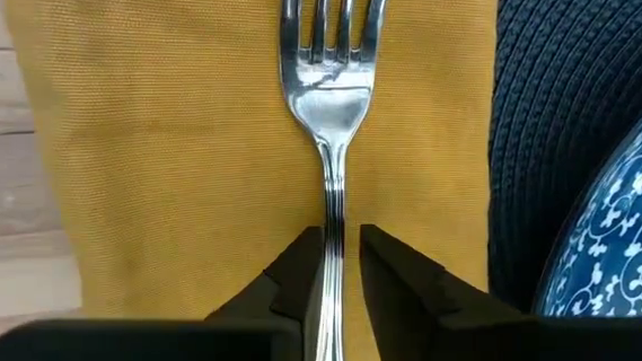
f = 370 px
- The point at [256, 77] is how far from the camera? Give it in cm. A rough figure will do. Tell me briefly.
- Measured from the camera, the point at [256, 77] is 10 cm away.
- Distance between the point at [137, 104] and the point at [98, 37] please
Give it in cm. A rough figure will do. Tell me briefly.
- Straight-line distance, the point at [137, 104] to the point at [98, 37]: 2 cm.
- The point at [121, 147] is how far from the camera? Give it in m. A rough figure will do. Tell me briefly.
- The z-distance from the camera to the point at [121, 147] is 0.10 m.
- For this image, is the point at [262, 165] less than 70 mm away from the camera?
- No.
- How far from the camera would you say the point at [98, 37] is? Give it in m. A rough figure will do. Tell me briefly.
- Along the camera's viewing axis, the point at [98, 37] is 0.09 m out.
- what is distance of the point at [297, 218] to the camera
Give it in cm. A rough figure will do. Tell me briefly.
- The estimated depth of the point at [297, 218] from the camera is 11 cm.
